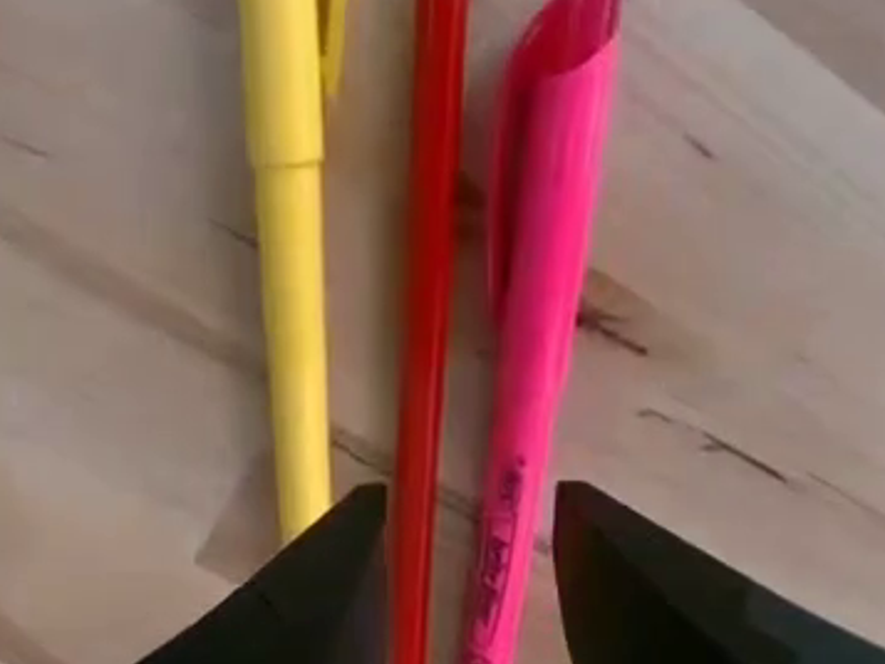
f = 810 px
1. Please check if the fingers are aligned to the pink pen at pixel 556,90 within 30 millimeters.
No
2. Is the pointing axis of your fingers within 30 millimeters of the red pencil at pixel 415,486?
Yes
3. How far is it, along the gripper's heading, from the fingertips to the red pencil at pixel 415,486? No need to be exact.
About 33 millimeters
4. how far ahead of the gripper tips is the pink pen at pixel 556,90 along its axis
No need to be exact.
About 24 millimeters
